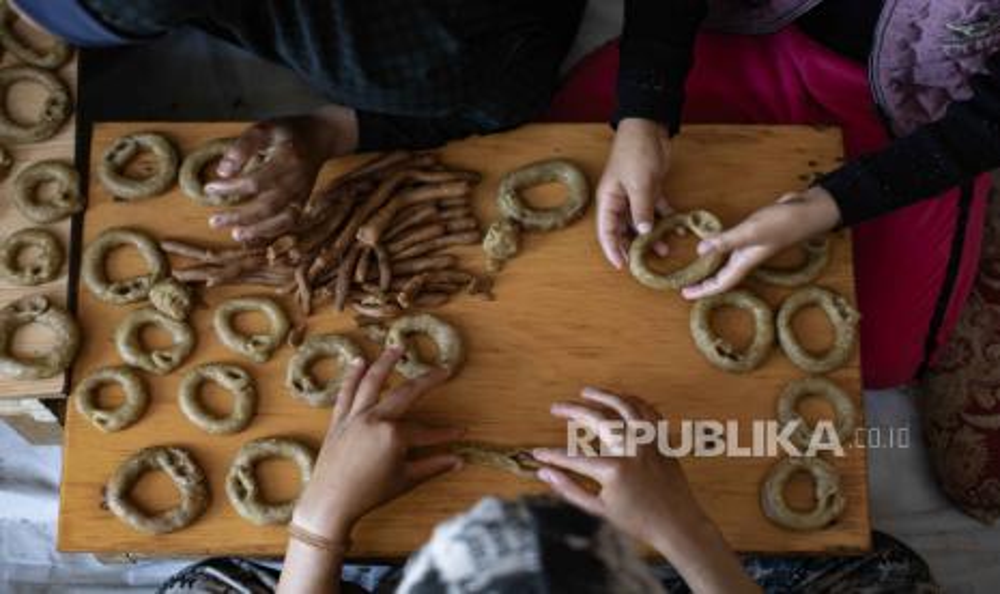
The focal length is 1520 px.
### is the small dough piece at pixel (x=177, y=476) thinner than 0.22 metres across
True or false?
true

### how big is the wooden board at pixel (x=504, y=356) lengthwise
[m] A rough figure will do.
0.8 metres

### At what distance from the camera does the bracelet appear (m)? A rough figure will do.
1.4 metres

